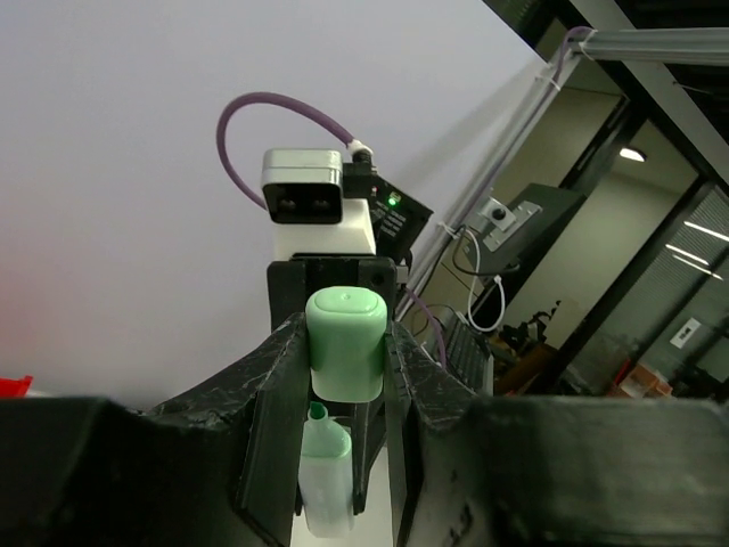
| est. distance the cap at column 345, row 342 to the spot at pixel column 677, row 161 (m) | 4.869 |
| nearer item, the cap at column 345, row 342 vs the spot at pixel column 349, row 450 | cap at column 345, row 342 |
| the spot at pixel column 680, row 364 rearward offset from the spot at pixel column 677, row 161 (m) | 0.772 |
| the spot at pixel column 644, row 326 observed depth (m) | 4.463 |
| far object the spot at pixel column 158, row 179 vs the spot at pixel column 319, row 353 | spot at pixel column 158, row 179 |
| camera-to-spot at pixel column 221, row 64 distance (m) | 0.609 |
